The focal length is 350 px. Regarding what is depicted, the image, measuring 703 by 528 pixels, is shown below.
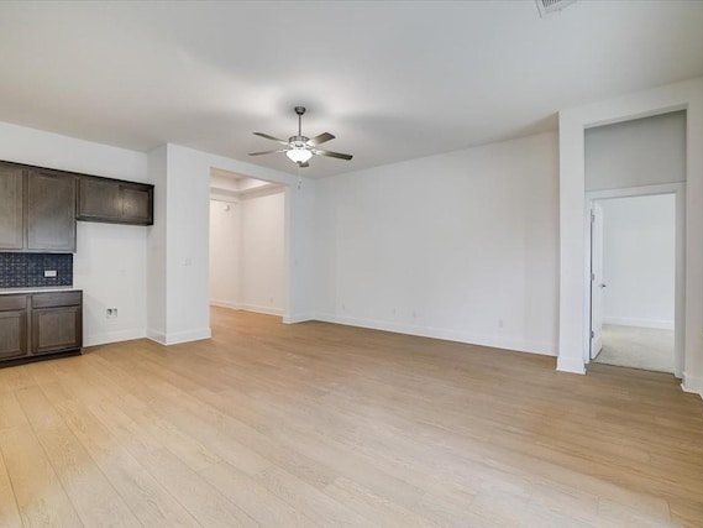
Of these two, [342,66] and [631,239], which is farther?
[631,239]

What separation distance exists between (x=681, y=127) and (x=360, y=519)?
16.1ft

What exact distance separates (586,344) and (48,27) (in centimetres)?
607

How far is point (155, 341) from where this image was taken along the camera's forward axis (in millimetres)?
5363

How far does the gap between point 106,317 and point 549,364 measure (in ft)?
20.3

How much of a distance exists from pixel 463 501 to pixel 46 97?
5.17 meters

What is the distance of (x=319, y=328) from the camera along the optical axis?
259 inches

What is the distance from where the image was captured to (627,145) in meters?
4.05

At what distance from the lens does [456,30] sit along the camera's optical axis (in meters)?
2.60

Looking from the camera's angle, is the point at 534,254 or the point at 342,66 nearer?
the point at 342,66

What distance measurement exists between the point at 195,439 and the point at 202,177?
428 cm

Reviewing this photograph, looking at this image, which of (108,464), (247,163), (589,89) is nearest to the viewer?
(108,464)

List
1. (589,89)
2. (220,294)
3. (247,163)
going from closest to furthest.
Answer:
(589,89)
(247,163)
(220,294)

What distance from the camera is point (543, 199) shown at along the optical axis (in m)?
4.77

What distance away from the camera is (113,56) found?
2936mm

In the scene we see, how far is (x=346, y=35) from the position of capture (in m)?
2.66

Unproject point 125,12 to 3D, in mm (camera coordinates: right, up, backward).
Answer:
(-1567, 1739, -2440)

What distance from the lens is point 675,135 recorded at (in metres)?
3.78

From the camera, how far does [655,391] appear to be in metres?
3.40

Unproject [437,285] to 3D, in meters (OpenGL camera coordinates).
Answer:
(1.43, -0.35, -5.77)

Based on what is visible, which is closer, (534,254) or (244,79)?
(244,79)

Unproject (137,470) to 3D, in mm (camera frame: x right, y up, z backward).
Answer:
(-1275, -1231, -2100)

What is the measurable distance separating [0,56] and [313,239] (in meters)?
5.26
